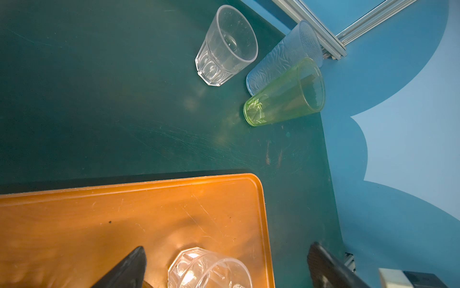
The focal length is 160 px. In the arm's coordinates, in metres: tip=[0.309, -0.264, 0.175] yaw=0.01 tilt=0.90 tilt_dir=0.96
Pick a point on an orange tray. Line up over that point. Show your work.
Orange tray: at (69, 232)
Where the gripper would land: (155, 223)
Error right in the picture ≈ -0.085 m
Error up in the picture ≈ -0.001 m
Picture right, in the arm's axes = (cos(yaw), sin(yaw)) = (cos(0.01), sin(0.01)) = (1.000, 0.010)
Picture up, in the arm's axes = (-sin(yaw), cos(yaw)) = (-0.010, 1.000)
Move = error right × picture right + error up × picture up = -0.085 × (1.000, 0.010) + (-0.001) × (-0.010, 1.000) = (-0.085, -0.002) m
New position = tip + move = (0.309, -0.264) + (-0.085, -0.002) = (0.224, -0.266) m
Distance to move = √((-0.085)² + (-0.002)²) = 0.085 m
Lined up before the move (within 0.02 m)? 0.085 ≥ 0.02, so no
